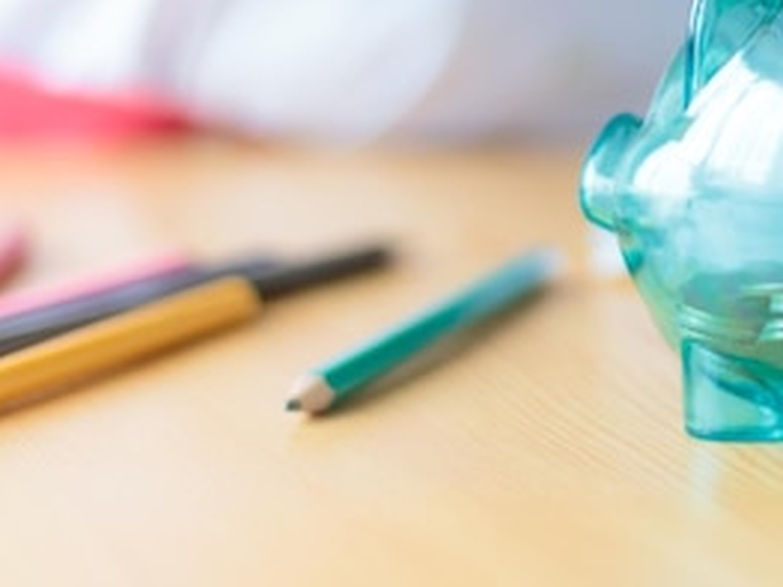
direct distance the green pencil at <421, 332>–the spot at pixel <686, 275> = 12 centimetres
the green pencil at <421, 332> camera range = 73 centimetres
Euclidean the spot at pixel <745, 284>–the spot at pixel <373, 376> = 11 centimetres
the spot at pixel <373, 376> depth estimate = 70 centimetres
